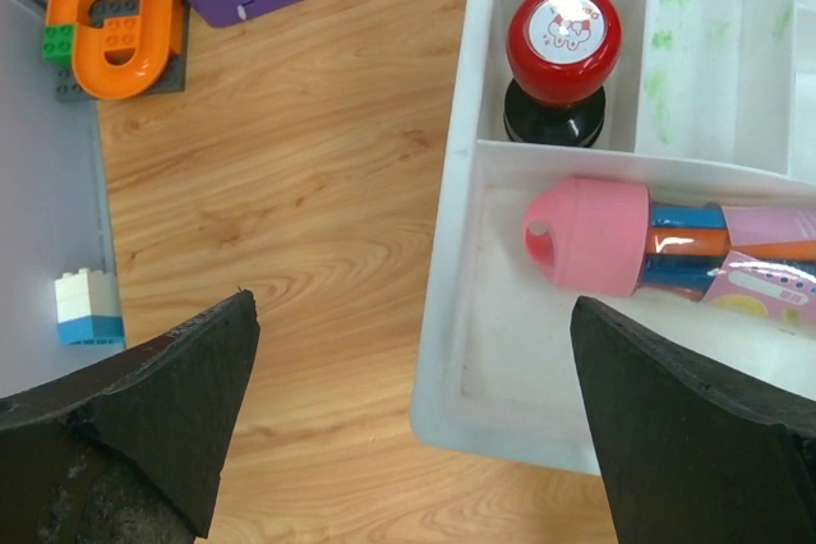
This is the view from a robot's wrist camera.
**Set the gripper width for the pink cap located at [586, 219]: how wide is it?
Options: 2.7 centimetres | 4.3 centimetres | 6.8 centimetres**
4.3 centimetres

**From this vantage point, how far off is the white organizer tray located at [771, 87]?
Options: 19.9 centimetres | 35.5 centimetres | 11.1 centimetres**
19.9 centimetres

